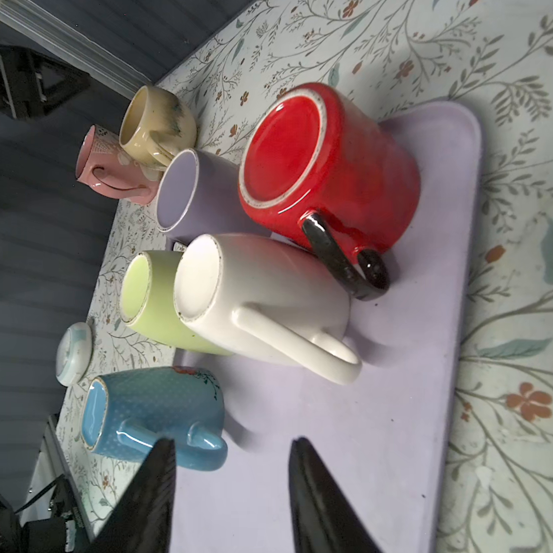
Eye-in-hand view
For the cream mug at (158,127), the stationary target, which direction must the handle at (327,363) be moved horizontally in the image? Format: JSON -> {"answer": "left"}
Are the gripper's fingertips right or left of the tray at (374,425) from this viewpoint? Format: JSON -> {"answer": "left"}
If the handle were pushed to the cream mug, would it move closer to the viewer or farther from the viewer? Format: JSON -> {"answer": "farther"}
